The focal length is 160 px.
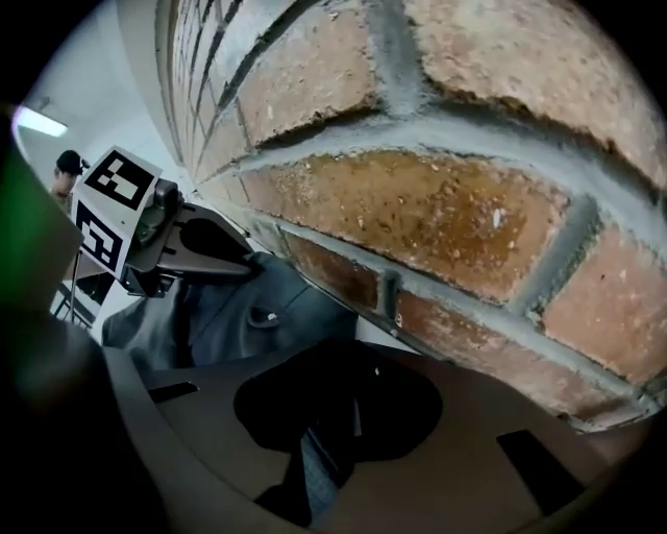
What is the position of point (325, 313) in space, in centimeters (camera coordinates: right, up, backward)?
(-1.4, -4.1, -13.2)

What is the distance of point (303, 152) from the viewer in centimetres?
6.7

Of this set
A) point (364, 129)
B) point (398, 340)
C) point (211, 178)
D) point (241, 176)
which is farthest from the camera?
point (211, 178)

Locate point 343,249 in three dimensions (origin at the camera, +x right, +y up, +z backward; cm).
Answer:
(0.1, 1.0, -9.4)

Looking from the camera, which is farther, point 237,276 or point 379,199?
point 237,276

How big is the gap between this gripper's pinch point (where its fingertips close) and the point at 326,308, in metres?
0.033

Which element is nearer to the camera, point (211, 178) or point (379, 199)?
point (379, 199)

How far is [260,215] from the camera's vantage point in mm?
165

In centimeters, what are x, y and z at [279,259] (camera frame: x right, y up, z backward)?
(-7.7, 0.9, -18.6)

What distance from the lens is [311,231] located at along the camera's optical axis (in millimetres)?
107

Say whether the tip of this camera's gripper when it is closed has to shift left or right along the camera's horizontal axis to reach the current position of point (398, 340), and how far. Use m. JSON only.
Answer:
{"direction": "right", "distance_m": 0.050}

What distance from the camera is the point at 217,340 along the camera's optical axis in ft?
0.399

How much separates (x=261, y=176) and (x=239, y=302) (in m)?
0.125

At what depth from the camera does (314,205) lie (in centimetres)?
8.7

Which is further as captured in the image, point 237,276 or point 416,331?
point 237,276

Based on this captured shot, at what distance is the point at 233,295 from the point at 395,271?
0.548 feet

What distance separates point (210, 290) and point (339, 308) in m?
0.158

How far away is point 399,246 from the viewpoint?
0.064 m

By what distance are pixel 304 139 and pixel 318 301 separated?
0.398ft

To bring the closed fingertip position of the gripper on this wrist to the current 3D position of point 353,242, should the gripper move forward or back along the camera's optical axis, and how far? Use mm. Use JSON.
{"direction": "back", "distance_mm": 23}

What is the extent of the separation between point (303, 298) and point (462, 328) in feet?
0.417

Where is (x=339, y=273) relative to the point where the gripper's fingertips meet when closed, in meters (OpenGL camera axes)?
(0.005, 0.047, -0.009)

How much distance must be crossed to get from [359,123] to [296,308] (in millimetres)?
141

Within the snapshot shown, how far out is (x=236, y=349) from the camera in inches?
4.84

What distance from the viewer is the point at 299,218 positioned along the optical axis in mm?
107

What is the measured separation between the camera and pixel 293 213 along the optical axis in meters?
0.109

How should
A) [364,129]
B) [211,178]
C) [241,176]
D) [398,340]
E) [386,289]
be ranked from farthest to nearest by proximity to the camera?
[211,178], [241,176], [398,340], [386,289], [364,129]
